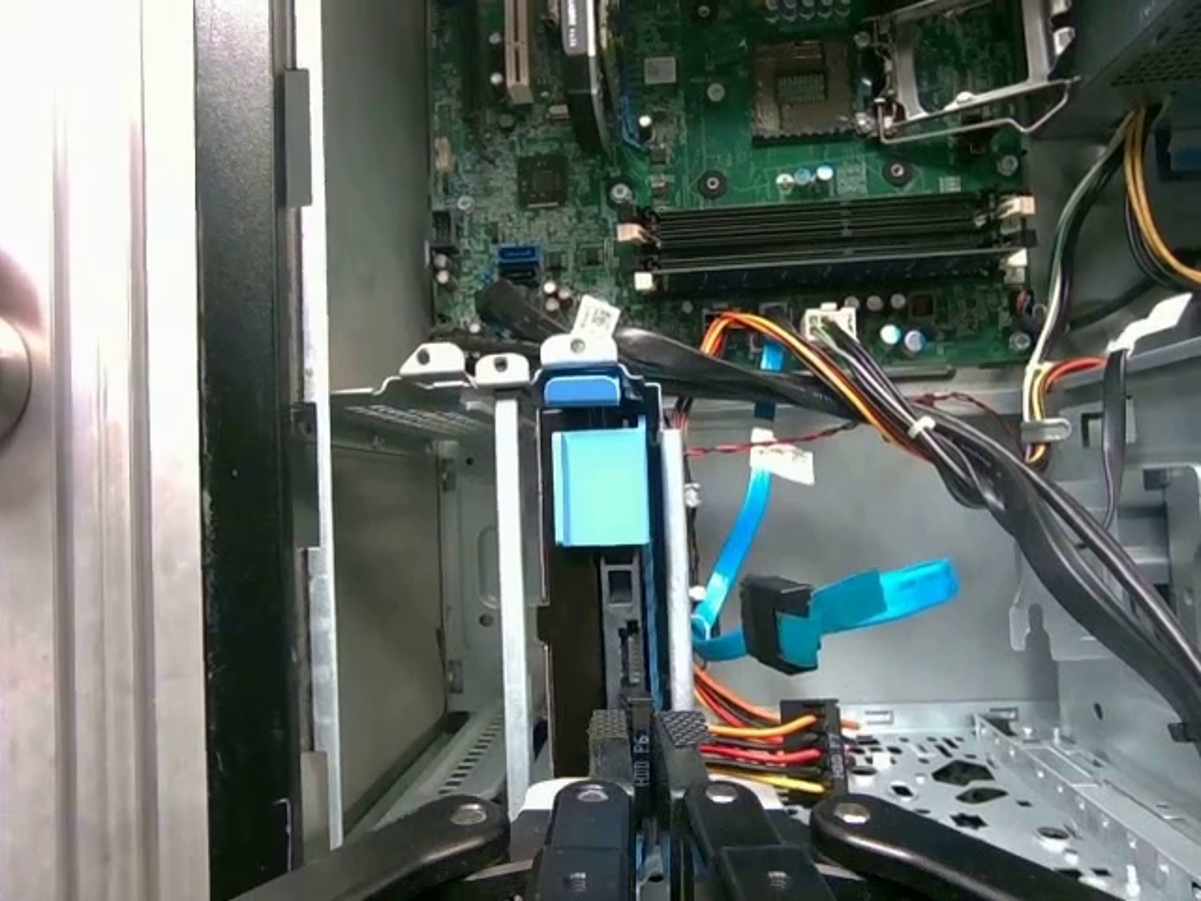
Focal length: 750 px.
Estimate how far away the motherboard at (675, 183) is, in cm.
30.8
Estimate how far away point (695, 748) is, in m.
0.142
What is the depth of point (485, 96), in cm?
31.8
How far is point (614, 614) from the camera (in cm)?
17.1
